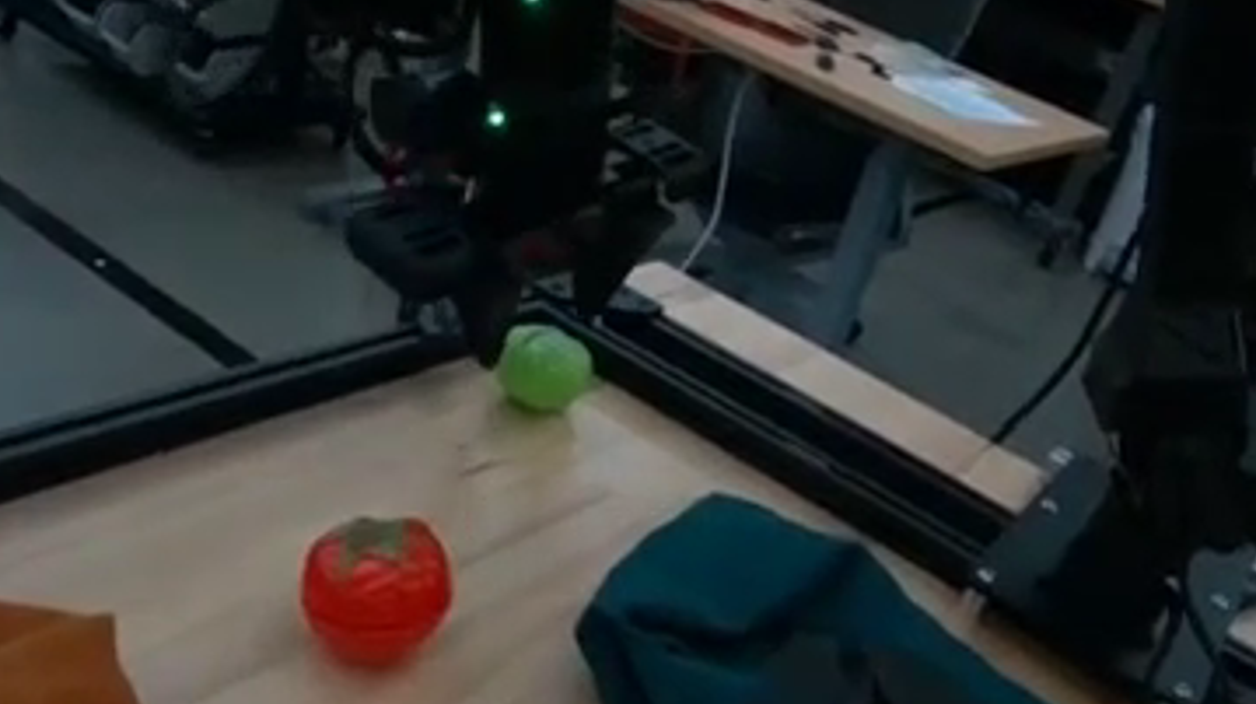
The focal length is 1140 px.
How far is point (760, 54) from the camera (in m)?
2.082
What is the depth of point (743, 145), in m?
2.548
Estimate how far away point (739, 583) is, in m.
0.463
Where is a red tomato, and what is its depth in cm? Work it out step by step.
Pixel: (376, 569)
Edge pixels: (302, 591), (449, 591)
Size in the image = 449 - 302 = 147 px
True size ≈ 5.2 cm
Depth = focal length · true size / size in the image = 1140 · 5.2 / 147 = 40.3 cm
